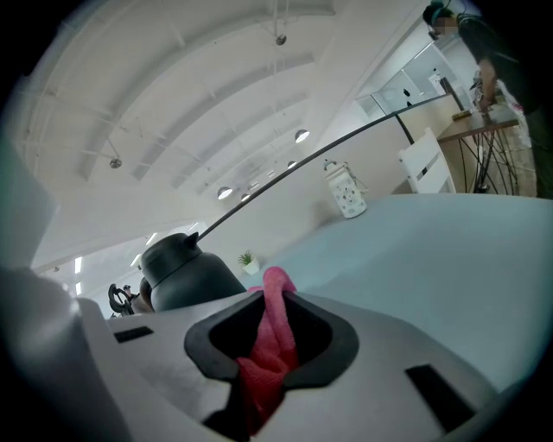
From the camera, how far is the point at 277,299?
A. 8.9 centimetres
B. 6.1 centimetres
A
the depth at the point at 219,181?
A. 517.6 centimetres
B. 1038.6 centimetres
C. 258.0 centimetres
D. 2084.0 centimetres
A
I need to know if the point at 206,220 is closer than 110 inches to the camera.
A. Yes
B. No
B
